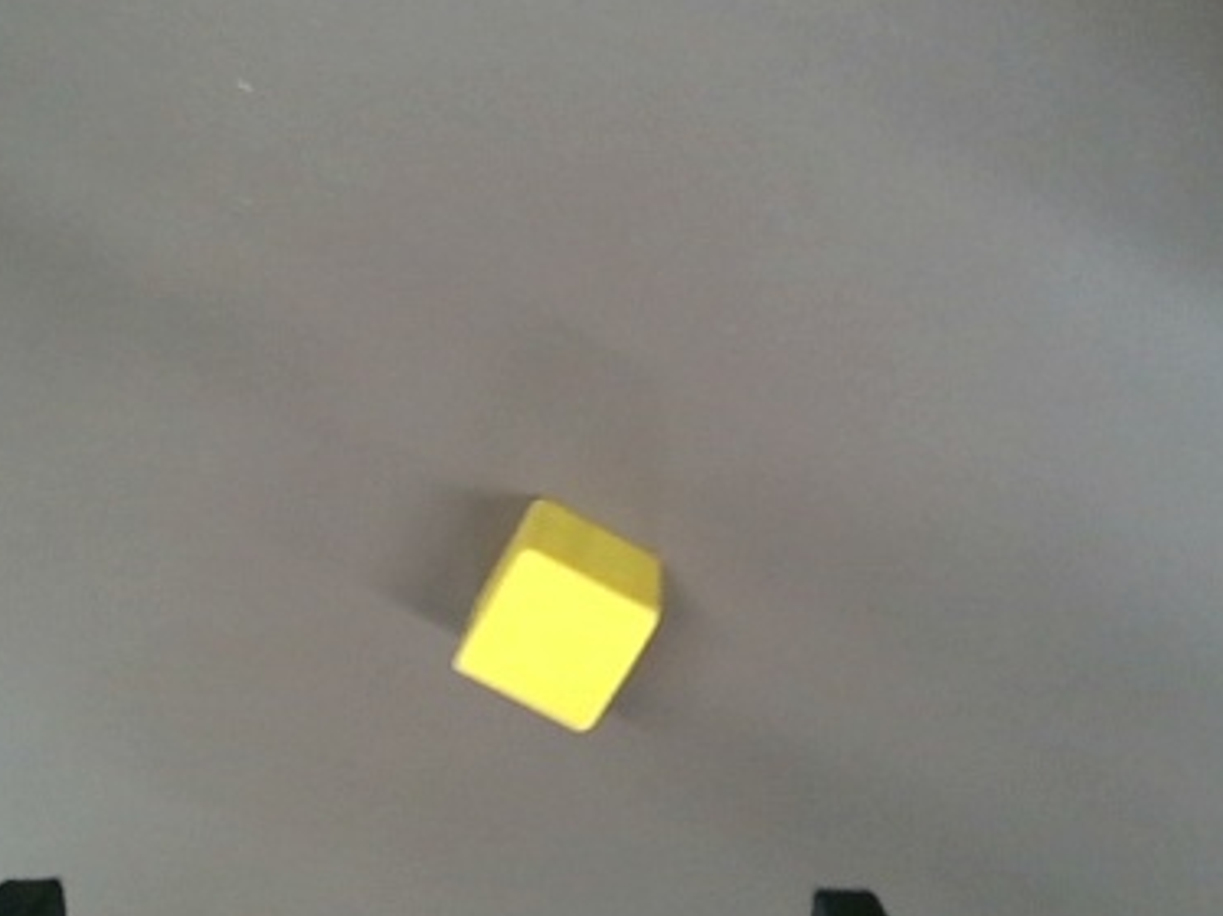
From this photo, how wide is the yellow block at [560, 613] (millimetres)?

54 millimetres

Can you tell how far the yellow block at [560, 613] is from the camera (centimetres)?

40.3 centimetres

